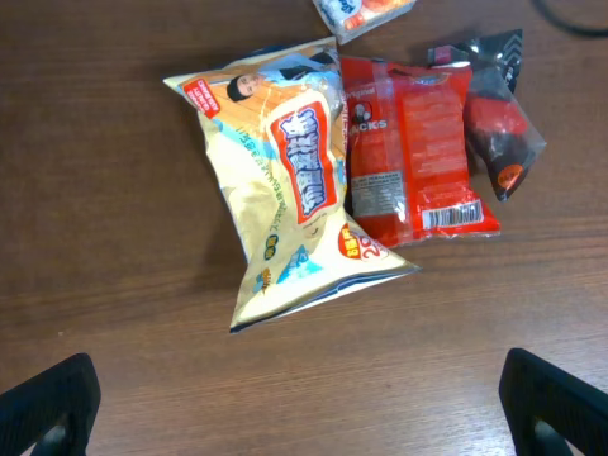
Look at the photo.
Input: The gripper should point straight at the snack bag at pixel [269, 100]. How far must it move in each in-plane direction?
Output: 2.3 cm left, 2.7 cm up
Input: distance from fingertips to the packet at pixel [506, 139]?
Output: Roughly 30.4 cm
Input: how much further does the gripper need to advance to be level with the snack bag at pixel [269, 100]
Output: Roughly 22.4 cm
